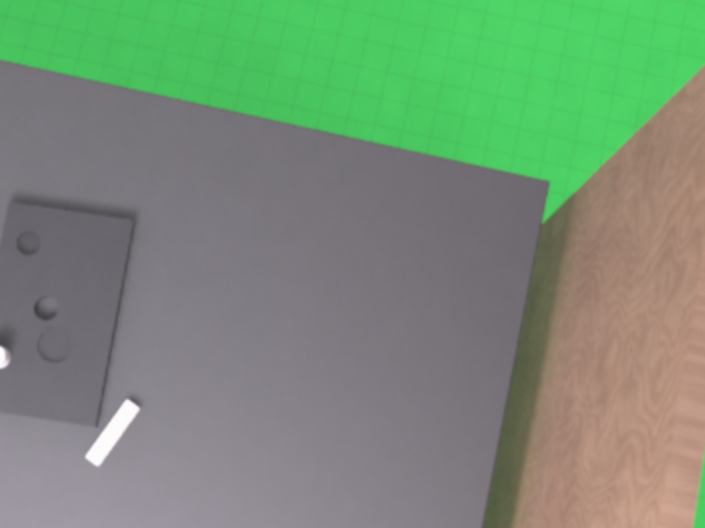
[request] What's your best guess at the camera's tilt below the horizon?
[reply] 82 degrees.
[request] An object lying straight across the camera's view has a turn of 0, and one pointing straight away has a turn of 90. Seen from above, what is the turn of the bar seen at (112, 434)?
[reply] 55 degrees.
